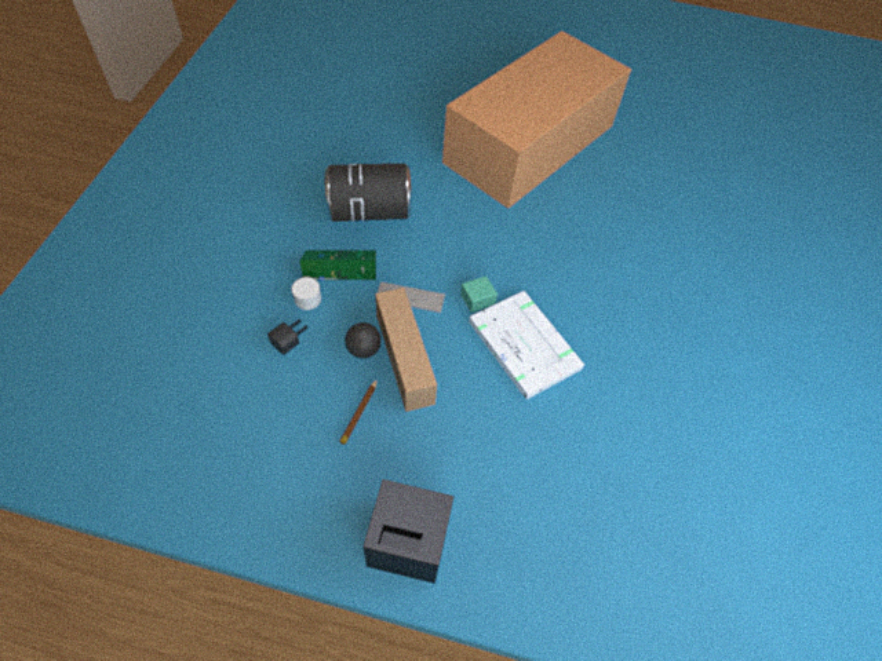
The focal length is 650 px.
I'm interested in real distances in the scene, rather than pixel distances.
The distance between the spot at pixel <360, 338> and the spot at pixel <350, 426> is 0.100m.
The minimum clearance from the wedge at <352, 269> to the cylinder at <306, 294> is 0.013m.
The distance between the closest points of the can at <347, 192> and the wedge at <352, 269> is 0.039m.
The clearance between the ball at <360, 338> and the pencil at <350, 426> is 0.027m.
